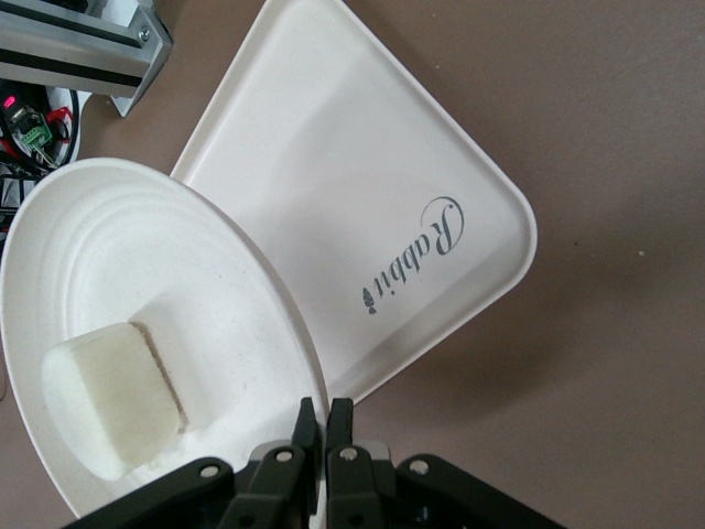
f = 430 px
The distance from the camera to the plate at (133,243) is 0.175 m.
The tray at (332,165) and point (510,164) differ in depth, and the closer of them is point (510,164).
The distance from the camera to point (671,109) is 0.177 m.
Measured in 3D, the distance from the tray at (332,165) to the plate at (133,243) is 0.129 m.
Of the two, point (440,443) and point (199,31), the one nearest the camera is point (440,443).
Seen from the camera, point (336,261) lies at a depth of 0.275 m.
